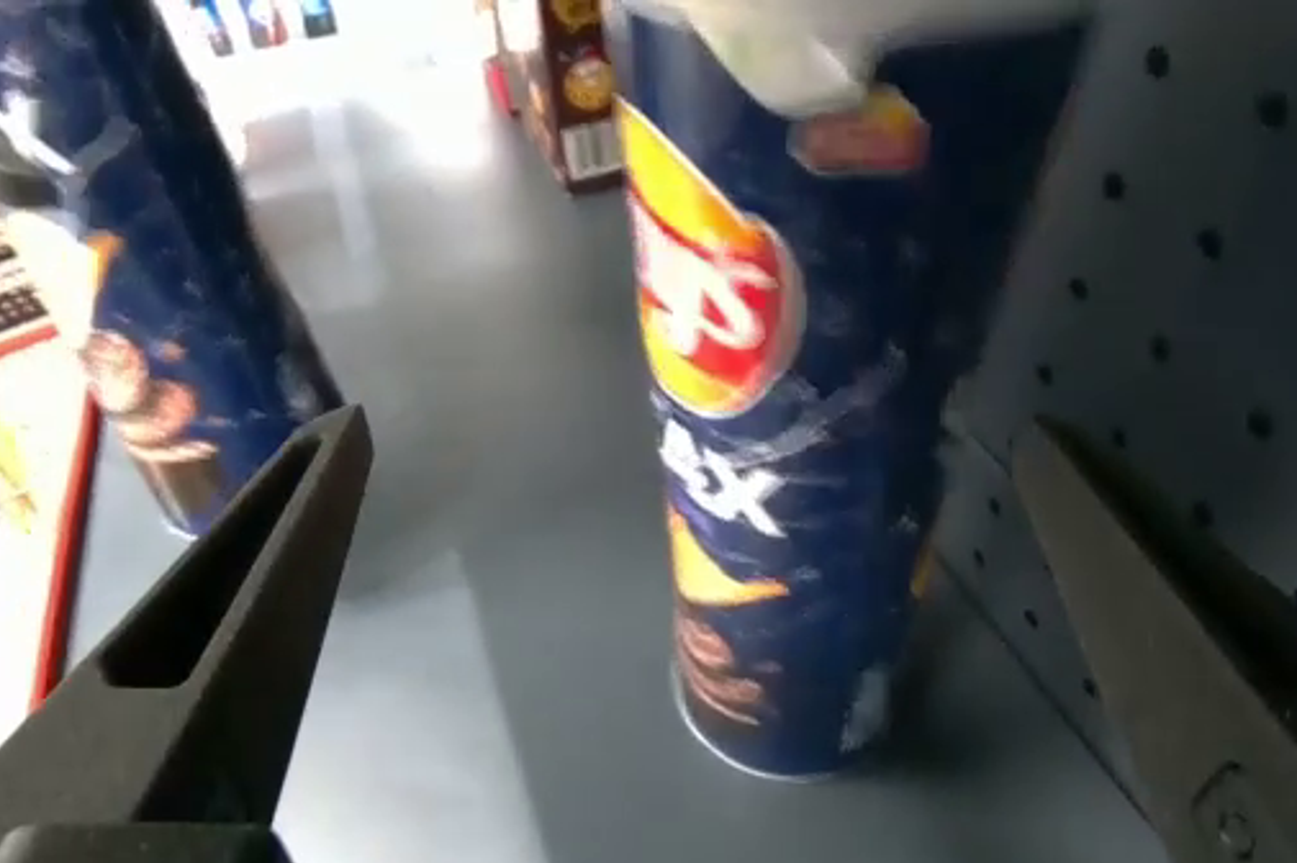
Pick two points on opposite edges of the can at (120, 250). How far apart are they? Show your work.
True size ≈ 5.9 cm
Endpoints: (39, 290), (241, 193)
Apparent size = √((241 − 39)² + (290 − 193)²) = 224 px
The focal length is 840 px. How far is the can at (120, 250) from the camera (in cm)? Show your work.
Distance from the camera = focal length × true size / apparent size = 840 × 5.9 / 224 = 22.1 cm
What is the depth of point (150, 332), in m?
0.23
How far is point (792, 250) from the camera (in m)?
0.11
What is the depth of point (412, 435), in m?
0.35
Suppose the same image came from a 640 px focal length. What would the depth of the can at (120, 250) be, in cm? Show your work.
Distance from the camera = focal length × true size / apparent size = 640 × 5.9 / 224 = 16.9 cm
